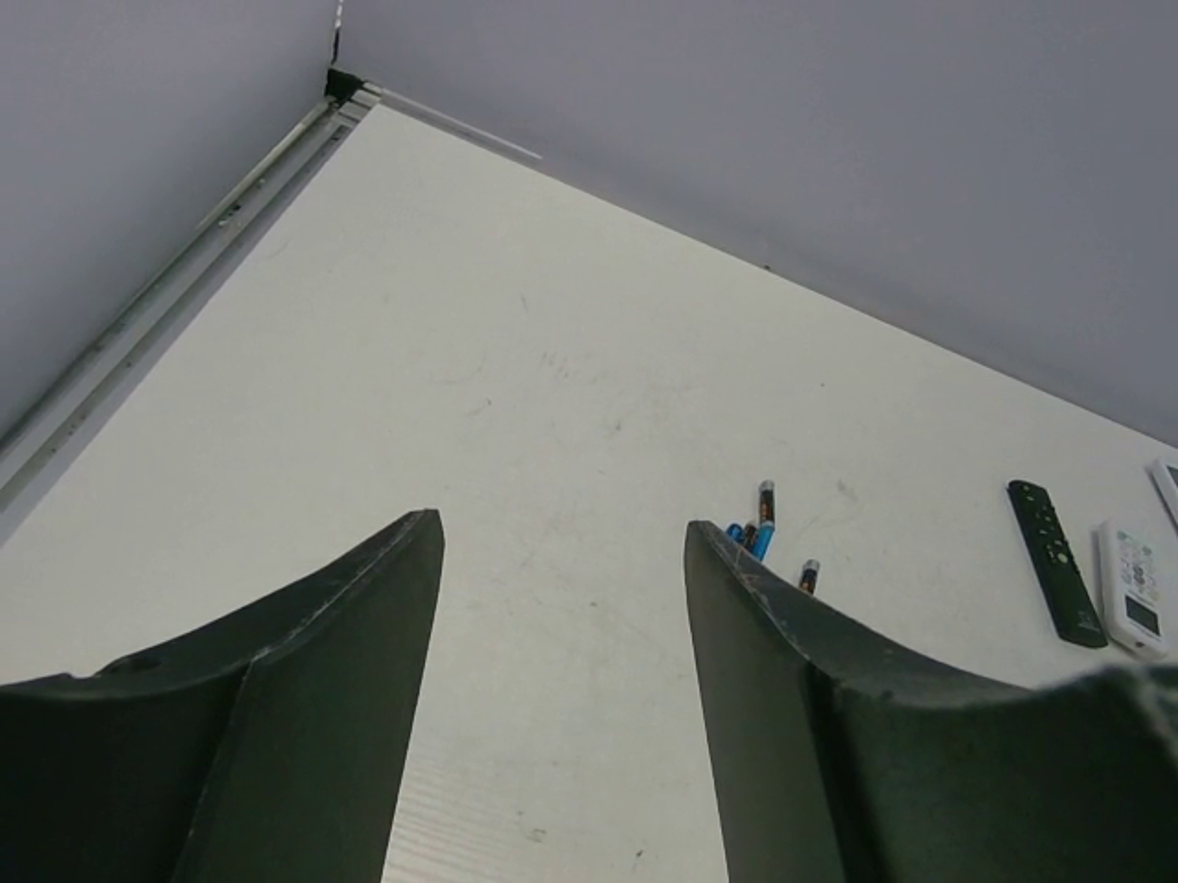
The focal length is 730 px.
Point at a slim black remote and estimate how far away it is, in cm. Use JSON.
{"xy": [1074, 615], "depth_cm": 55.3}
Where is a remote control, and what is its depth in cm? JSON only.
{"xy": [1131, 598], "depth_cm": 57.9}
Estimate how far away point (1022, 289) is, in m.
0.73
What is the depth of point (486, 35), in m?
0.66
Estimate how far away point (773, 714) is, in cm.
7.8
